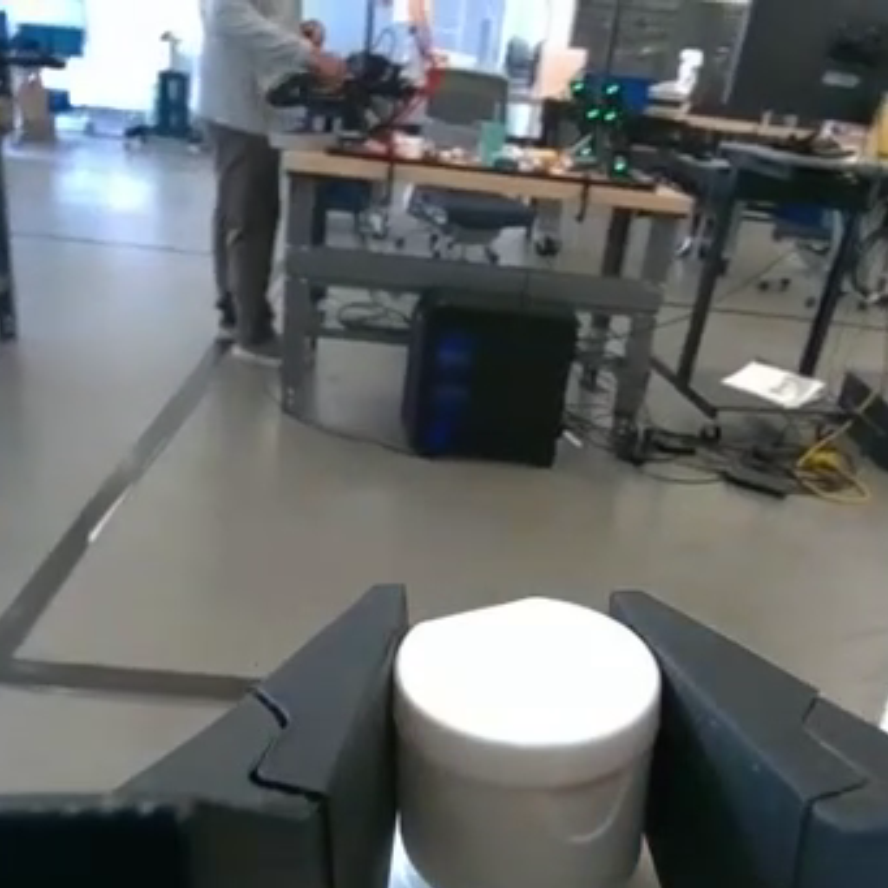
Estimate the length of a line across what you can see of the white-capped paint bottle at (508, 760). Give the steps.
Physical size ≈ 2.5 cm
Endpoints: (397, 760), (649, 760)
Apparent size = 649 - 397 = 252 px
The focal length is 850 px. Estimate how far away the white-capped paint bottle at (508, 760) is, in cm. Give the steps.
Distance = focal length × physical size / apparent size = 850 × 2.5 / 252 = 8.4 cm
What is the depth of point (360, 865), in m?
0.076
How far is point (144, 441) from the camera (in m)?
2.488
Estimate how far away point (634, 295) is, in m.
2.671
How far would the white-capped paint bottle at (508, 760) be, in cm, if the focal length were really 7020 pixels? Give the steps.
Distance = focal length × physical size / apparent size = 7020 × 2.5 / 252 = 69.6 cm
